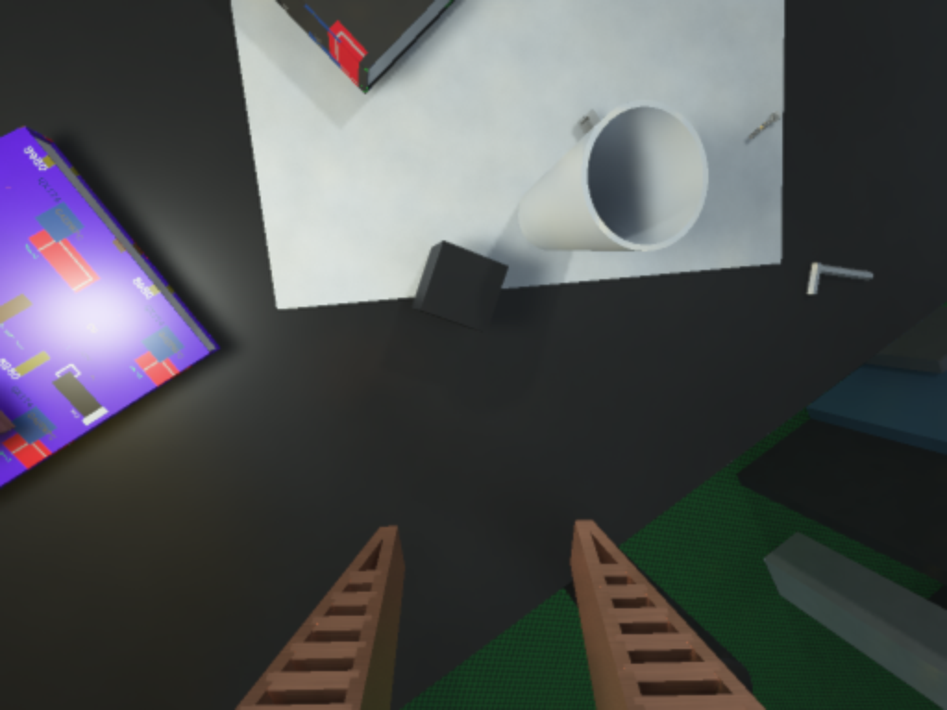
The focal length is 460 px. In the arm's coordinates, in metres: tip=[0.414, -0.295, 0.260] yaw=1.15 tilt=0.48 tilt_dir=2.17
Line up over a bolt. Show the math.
Bolt: at (772, 119)
Spot straight below the gripper: (403, 392)
Offset right in the image ≈ 0.299 m
Offset up in the image ≈ 0.195 m
Image right, in the arm's axes = (cos(yaw), sin(yaw)) = (cos(1.15), sin(1.15)) = (0.408, 0.913)
Image up, in the arm's axes = (-sin(yaw), cos(yaw)) = (-0.913, 0.408)
Move = offset right × image right + offset up × image up = 0.299 × (0.408, 0.913) + 0.195 × (-0.913, 0.408) = (-0.056, 0.353) m
Goal = tip + move = (0.414, -0.295) + (-0.056, 0.353) = (0.358, 0.058) m
Distance to move = √((-0.056)² + 0.353²) = 0.357 m
Lined up before moving (within 0.02 m)? 0.357 ≥ 0.02, so no
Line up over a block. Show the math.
Block: at (459, 285)
Spot straight below the gripper: (403, 392)
Offset right in the image ≈ 0.032 m
Offset up in the image ≈ 0.072 m
Image right, in the arm's axes = (cos(yaw), sin(yaw)) = (cos(1.15), sin(1.15)) = (0.408, 0.913)
Image up, in the arm's axes = (-sin(yaw), cos(yaw)) = (-0.913, 0.408)
Move = offset right × image right + offset up × image up = 0.032 × (0.408, 0.913) + 0.072 × (-0.913, 0.408) = (-0.053, 0.059) m
Goal = tip + move = (0.414, -0.295) + (-0.053, 0.059) = (0.361, -0.236) m
Distance to move = √((-0.053)² + 0.059²) = 0.079 m
Lined up before moving (within 0.02 m)? 0.079 ≥ 0.02, so no
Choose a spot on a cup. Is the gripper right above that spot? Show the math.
Cup: at (626, 185)
Spot straight below the gripper: (403, 392)
Offset right in the image ≈ 0.137 m
Offset up in the image ≈ 0.129 m
Image right, in the arm's axes = (cos(yaw), sin(yaw)) = (cos(1.15), sin(1.15)) = (0.408, 0.913)
Image up, in the arm's axes = (-sin(yaw), cos(yaw)) = (-0.913, 0.408)
Move = offset right × image right + offset up × image up = 0.137 × (0.408, 0.913) + 0.129 × (-0.913, 0.408) = (-0.062, 0.178) m
Goal = tip + move = (0.414, -0.295) + (-0.062, 0.178) = (0.352, -0.117) m
Distance to move = √((-0.062)² + 0.178²) = 0.188 m
Lined up (within 0.02 m)? 0.188 ≥ 0.02, so no
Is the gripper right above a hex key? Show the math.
Hex key: at (831, 270)
Spot straight below the gripper: (403, 392)
Offset right in the image ≈ 0.373 m
Offset up in the image ≈ 0.076 m
Image right, in the arm's axes = (cos(yaw), sin(yaw)) = (cos(1.15), sin(1.15)) = (0.408, 0.913)
Image up, in the arm's axes = (-sin(yaw), cos(yaw)) = (-0.913, 0.408)
Move = offset right × image right + offset up × image up = 0.373 × (0.408, 0.913) + 0.076 × (-0.913, 0.408) = (0.083, 0.372) m
Goal = tip + move = (0.414, -0.295) + (0.083, 0.372) = (0.497, 0.077) m
Distance to move = √(0.083² + 0.372²) = 0.381 m
Lined up (within 0.02 m)? 0.381 ≥ 0.02, so no
